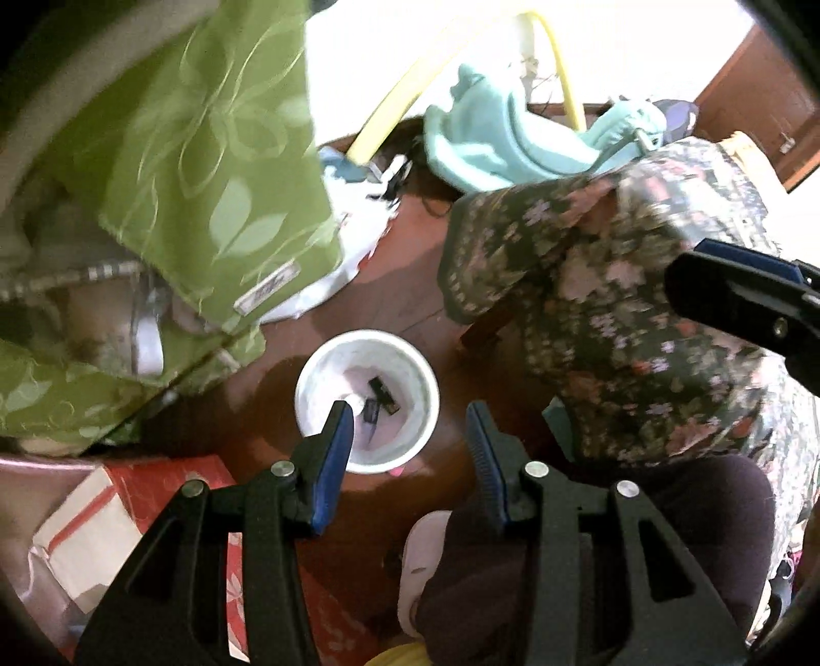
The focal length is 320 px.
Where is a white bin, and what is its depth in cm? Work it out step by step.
Pixel: (314, 374)
Opposite edges: (311, 355), (426, 444)
Size in pixels = √((426 − 311)² + (444 − 355)²) = 145 px
Real size ≈ 18.8 cm
Depth = focal length × real size ÷ size in pixels = 320 × 18.8 ÷ 145 = 41.5 cm
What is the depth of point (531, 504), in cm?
6.4
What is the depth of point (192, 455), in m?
0.485
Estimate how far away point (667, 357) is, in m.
0.222
